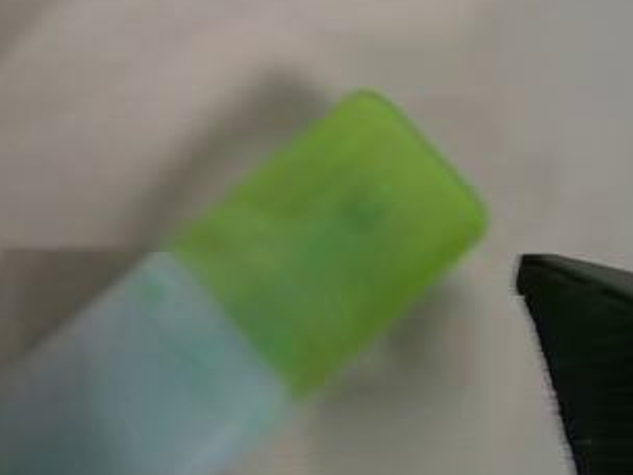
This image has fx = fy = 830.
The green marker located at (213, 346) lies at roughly 0.095 m from the camera.
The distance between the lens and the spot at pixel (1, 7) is 0.113 m.
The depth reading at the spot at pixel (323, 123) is 0.103 m.
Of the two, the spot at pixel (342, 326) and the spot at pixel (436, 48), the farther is the spot at pixel (436, 48).
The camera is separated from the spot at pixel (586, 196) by 0.125 m.
